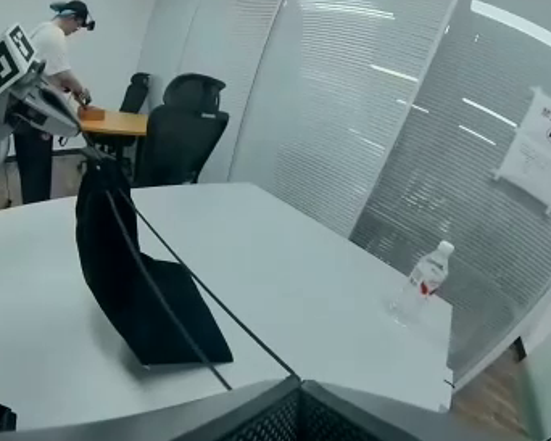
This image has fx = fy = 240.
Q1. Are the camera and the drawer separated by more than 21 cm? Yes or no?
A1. No drawer in view, so I can't say.

